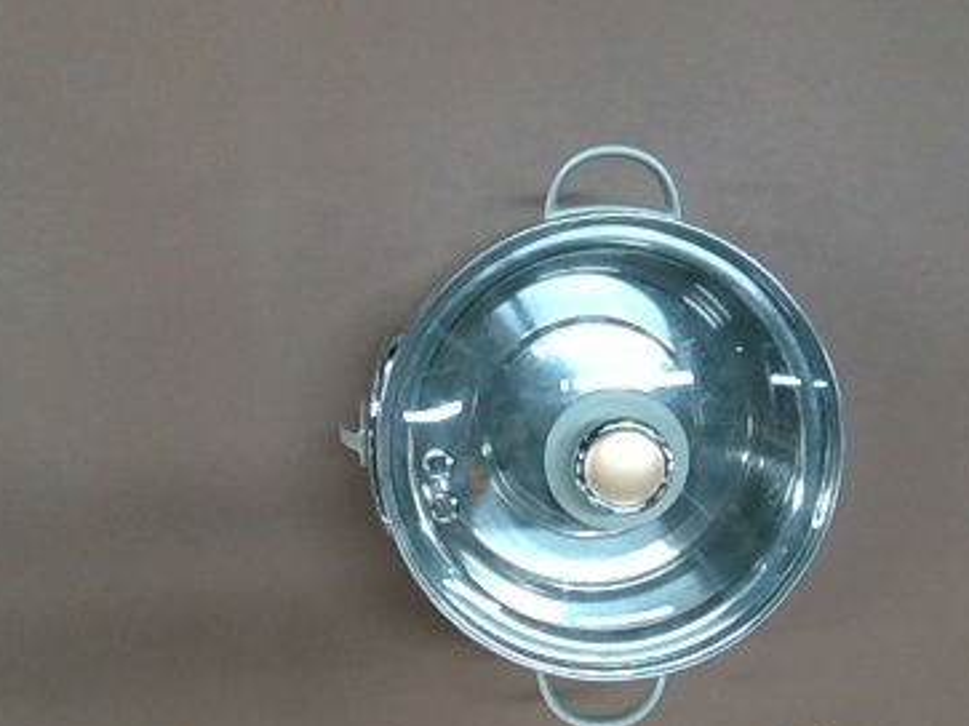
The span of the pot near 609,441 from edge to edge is 24.3 centimeters.
